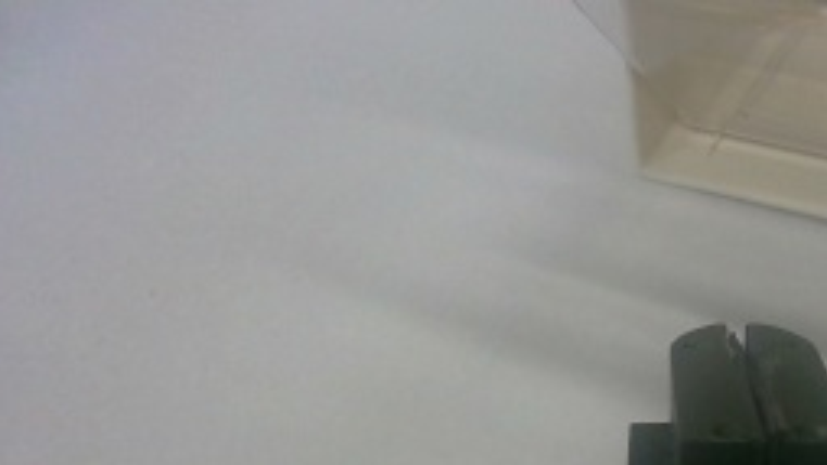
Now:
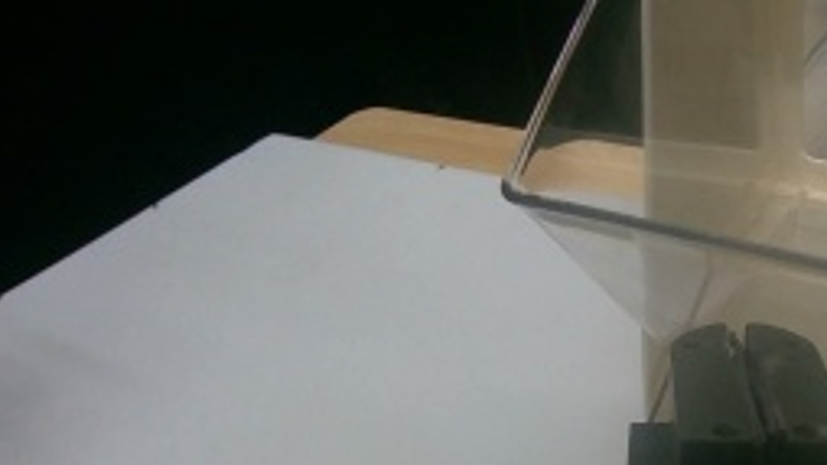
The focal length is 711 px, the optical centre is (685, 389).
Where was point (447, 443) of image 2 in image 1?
[382, 44]
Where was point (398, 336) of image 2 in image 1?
out of view
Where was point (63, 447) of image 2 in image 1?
out of view
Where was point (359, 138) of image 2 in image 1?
out of view
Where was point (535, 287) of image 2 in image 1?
out of view
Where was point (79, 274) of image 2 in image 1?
out of view
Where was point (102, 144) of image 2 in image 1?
out of view
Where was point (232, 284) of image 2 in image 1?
out of view
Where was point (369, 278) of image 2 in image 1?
out of view
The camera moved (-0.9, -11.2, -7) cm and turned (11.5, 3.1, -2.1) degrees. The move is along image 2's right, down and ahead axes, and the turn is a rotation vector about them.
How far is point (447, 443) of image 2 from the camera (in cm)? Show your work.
Same point in image 1: (382, 44)
Lens distortion: small
Corrected for the turn = (382, 44) rotated by (-11.5, -3.1, 2.1) degrees = (370, 190)
Parallax in y = 190 − 443 = -253 px
Pixels from centre = 190 − 389 = -199 px
Depth = (focal length × move down − pixels from centre × move ahead) ÷ parallax = (711 × (-11.2) − (-199) × (-7)) ÷ (-253) = (-7963.2 − 1393) ÷ (-253) = -9356.2 ÷ (-253) = 37.0 cm
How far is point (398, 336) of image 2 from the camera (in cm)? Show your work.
Same point in image 1: out of view, so can't triangulate
Depth ≈ 42.8 cm
